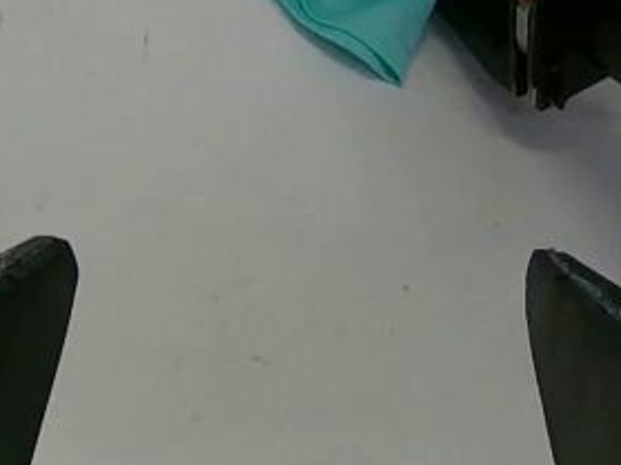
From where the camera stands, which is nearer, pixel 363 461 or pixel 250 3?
pixel 363 461

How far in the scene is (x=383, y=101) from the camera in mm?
436

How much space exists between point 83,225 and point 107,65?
80mm

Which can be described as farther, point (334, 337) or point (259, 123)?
point (259, 123)

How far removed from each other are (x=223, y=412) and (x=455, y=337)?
11.2cm

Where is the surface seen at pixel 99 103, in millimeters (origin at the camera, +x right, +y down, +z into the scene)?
(-92, -56, 379)

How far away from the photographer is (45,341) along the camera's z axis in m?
0.143

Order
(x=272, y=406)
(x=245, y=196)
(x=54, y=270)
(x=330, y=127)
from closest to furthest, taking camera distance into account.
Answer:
(x=54, y=270) → (x=272, y=406) → (x=245, y=196) → (x=330, y=127)

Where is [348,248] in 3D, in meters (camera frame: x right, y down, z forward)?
(0.017, 0.006, 0.392)

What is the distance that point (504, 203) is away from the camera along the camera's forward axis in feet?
1.424

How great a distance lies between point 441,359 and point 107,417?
0.144 m

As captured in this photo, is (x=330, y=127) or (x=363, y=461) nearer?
(x=363, y=461)

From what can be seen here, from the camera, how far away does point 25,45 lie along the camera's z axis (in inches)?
14.89

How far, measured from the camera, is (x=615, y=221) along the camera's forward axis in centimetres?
45.5

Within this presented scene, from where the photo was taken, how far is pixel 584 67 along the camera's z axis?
400 mm

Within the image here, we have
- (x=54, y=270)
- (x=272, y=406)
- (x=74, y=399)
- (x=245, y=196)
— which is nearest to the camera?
(x=54, y=270)

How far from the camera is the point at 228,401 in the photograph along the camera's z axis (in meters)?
0.344

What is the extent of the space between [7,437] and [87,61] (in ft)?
0.933

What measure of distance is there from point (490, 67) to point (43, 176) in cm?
22.3

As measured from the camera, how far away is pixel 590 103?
48.7 cm

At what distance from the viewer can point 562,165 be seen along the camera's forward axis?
459mm

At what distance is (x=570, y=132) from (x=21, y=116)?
0.933 feet

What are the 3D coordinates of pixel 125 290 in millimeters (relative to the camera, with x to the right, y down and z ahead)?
(-73, 22, 348)
